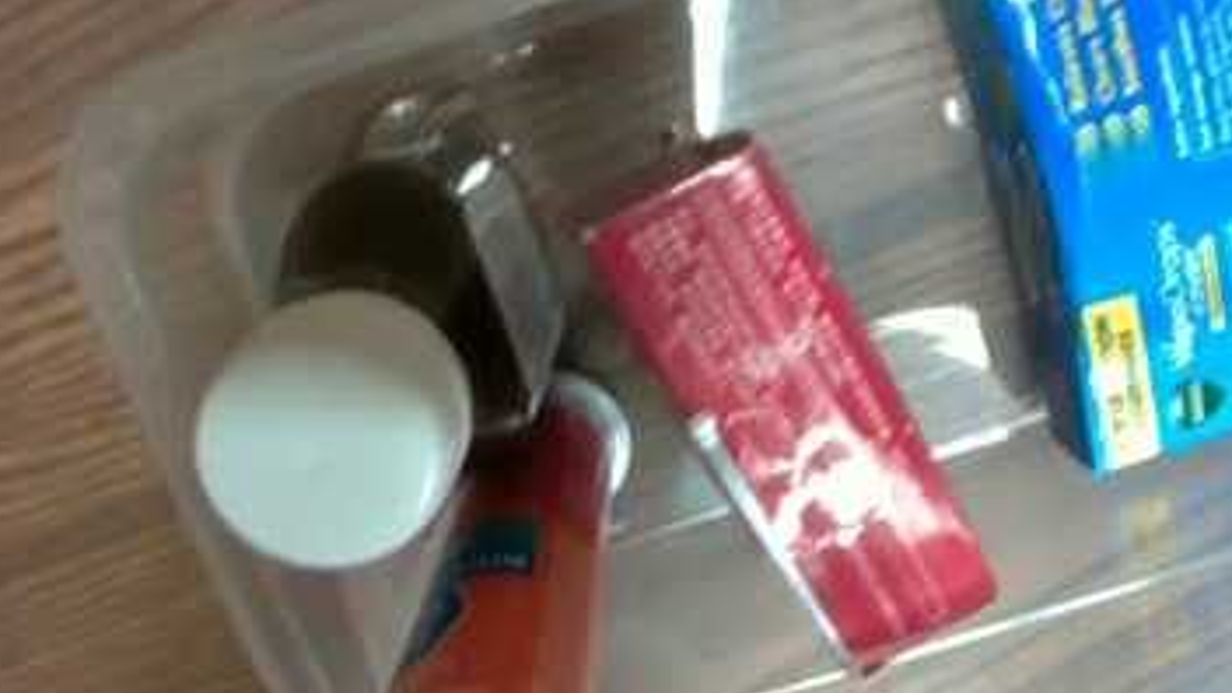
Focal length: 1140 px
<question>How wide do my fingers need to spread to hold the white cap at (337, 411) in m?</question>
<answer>0.029</answer>
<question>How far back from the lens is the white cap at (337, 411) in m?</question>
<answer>0.128</answer>
